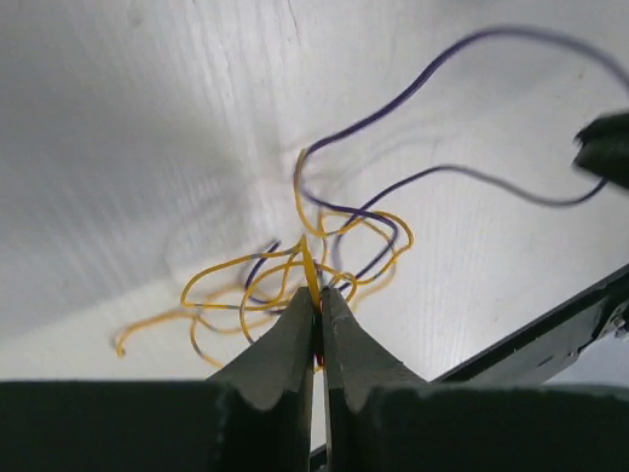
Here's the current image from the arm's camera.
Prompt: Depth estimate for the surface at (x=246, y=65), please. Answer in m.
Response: 0.128 m.

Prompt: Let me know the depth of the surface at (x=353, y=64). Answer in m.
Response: About 0.144 m from the camera.

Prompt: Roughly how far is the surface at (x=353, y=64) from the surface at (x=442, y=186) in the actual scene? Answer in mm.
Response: Just about 81 mm.

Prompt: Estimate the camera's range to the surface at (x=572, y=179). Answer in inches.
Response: I'd say 10.2 in.

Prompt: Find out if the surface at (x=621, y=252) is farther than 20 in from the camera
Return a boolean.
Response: False

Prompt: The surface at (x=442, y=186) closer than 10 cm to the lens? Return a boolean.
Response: False

